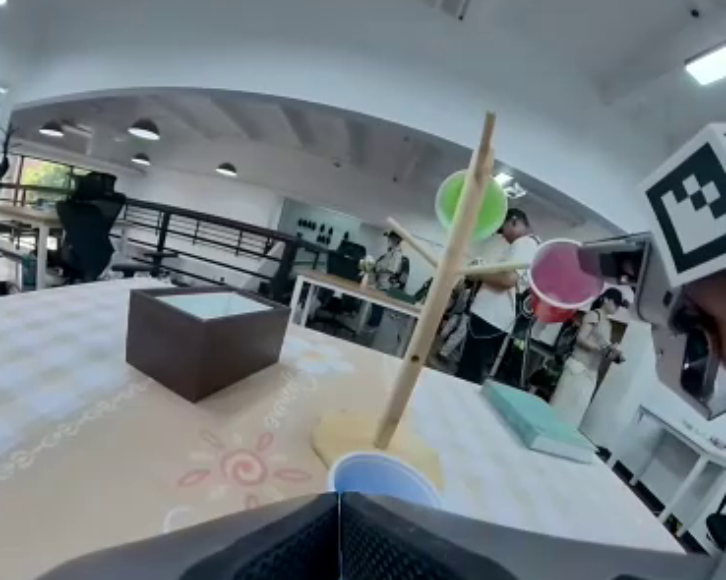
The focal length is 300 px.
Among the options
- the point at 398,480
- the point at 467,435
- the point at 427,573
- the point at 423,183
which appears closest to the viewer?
the point at 427,573

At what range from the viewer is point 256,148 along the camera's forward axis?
13.962 ft

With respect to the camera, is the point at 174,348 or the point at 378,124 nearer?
the point at 174,348

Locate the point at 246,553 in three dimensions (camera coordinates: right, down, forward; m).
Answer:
(-0.027, 0.061, 0.049)

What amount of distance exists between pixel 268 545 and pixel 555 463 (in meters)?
0.56

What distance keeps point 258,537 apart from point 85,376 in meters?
0.34

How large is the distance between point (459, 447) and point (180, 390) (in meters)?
0.38

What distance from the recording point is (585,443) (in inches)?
18.09

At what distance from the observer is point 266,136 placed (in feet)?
13.62

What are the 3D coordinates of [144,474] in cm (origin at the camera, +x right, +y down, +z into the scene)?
(-16.9, 13.7, 16.5)

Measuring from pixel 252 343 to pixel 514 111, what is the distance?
118.97 inches

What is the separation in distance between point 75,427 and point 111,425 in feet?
0.11

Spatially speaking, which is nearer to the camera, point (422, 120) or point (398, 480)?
point (398, 480)

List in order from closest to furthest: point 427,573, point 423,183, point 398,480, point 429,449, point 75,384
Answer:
point 427,573
point 398,480
point 75,384
point 429,449
point 423,183

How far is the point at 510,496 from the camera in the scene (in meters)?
0.29

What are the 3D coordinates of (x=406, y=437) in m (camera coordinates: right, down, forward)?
(0.058, 0.185, 0.346)

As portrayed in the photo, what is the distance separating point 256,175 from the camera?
4361 mm

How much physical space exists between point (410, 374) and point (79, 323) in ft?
1.62

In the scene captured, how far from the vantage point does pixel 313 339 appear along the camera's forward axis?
2.167ft

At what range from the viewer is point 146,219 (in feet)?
9.17

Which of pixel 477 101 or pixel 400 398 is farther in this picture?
pixel 477 101

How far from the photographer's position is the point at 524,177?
259.2 centimetres

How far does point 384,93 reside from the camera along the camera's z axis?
7.875 feet
